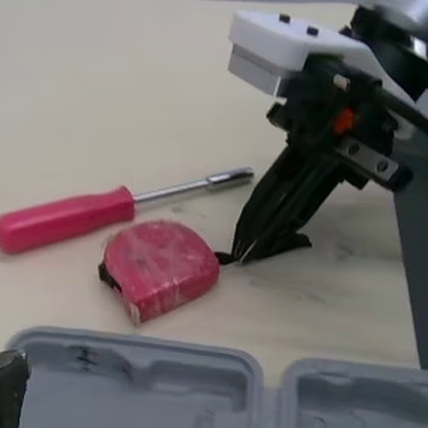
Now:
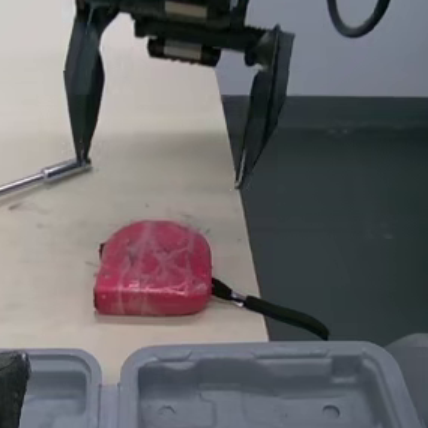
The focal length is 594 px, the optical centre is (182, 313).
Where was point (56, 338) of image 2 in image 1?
[214, 337]
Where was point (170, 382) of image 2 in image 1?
[324, 395]
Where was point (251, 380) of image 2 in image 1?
[406, 405]
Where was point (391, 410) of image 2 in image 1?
out of view
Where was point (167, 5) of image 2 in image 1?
moved
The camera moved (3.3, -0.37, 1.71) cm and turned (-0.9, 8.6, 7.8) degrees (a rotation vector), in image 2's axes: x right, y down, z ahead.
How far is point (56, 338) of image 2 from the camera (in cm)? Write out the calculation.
Match in image 1: (214, 337)
Lens distortion: small
Corrected for the turn = (214, 337) rotated by (0.9, -8.6, -7.8) degrees = (127, 329)
Disparity in x = 127 - 56 = 71 px
Pixels from centre = 127 - 182 = -55 px
Depth = (focal length × move right - pixels from centre × move ahead) / disparity = (594 × 3.3 - (-55) × 1.71) / 71 = (1960.2 - (-94.05)) / 71 = 2054.25 / 71 = 28.9 cm
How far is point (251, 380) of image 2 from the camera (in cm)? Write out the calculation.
Match in image 1: (406, 405)
Lens distortion: small
Corrected for the turn = (406, 405) rotated by (0.9, -8.6, -7.8) degrees = (318, 368)
Disparity in x = 318 - 251 = 67 px
Pixels from centre = 318 - 182 = 136 px
Depth = (focal length × move right - pixels from centre × move ahead) / disparity = (594 × 3.3 - 136 × 1.71) / 67 = (1960.2 - 232.56) / 67 = 1727.64 / 67 = 25.8 cm
